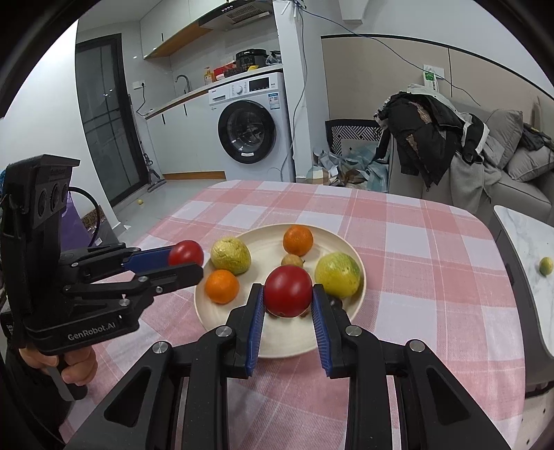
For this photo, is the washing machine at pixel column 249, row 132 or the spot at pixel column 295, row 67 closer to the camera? the spot at pixel column 295, row 67
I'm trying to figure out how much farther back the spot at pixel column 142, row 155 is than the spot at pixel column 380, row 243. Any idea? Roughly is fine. ~177cm
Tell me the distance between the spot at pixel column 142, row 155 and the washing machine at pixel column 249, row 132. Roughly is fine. ~164cm
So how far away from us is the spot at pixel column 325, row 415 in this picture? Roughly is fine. ~13cm
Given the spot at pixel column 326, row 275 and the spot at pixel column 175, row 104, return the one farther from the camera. the spot at pixel column 175, row 104
